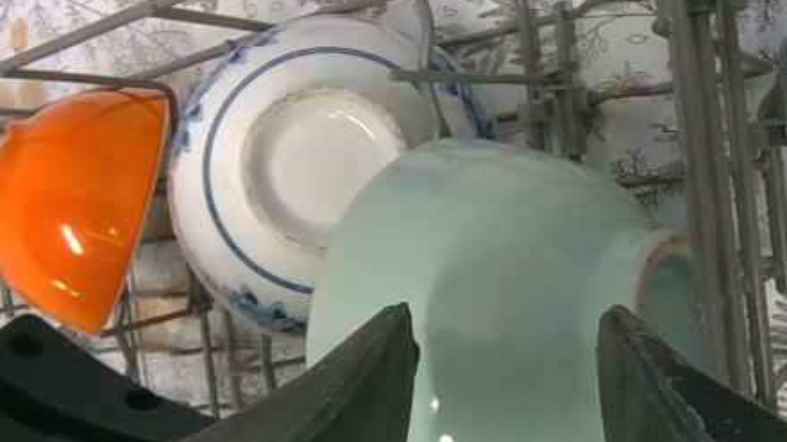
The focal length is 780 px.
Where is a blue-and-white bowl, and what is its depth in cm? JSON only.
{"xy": [303, 119], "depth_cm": 22.3}
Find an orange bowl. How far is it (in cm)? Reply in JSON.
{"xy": [67, 201], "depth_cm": 31.7}
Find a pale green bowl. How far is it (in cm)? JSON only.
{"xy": [492, 235], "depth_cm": 16.7}
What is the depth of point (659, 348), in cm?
11.6
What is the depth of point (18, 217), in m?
0.32
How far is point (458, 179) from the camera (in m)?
0.18
